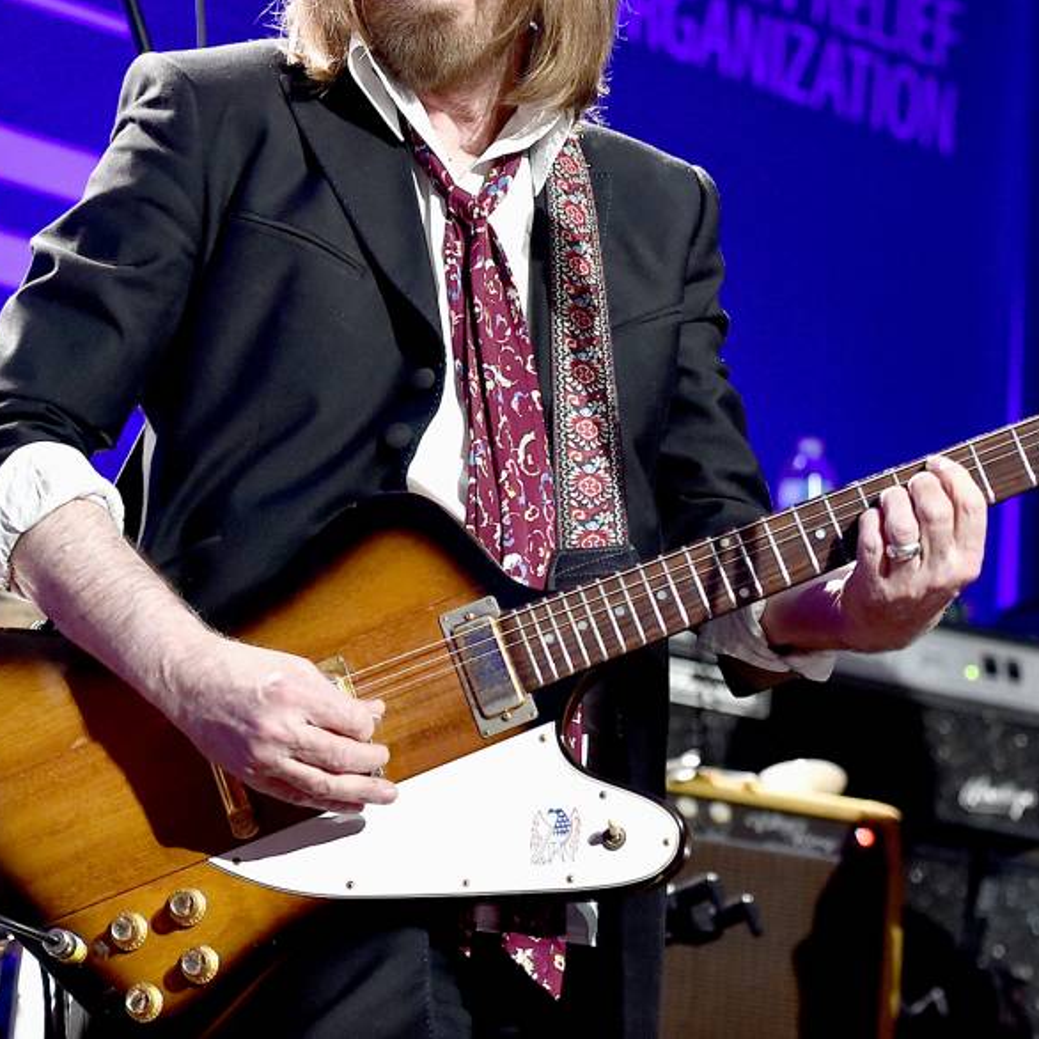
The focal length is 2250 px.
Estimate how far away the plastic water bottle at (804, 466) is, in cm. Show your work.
Edges: (804, 435), (804, 501)
Actual span ~ 18.6 cm
Span in pixels = 501 - 435 = 66 px
Depth = focal length * actual span / span in pixels = 2250 * 18.6 / 66 = 634.1 cm
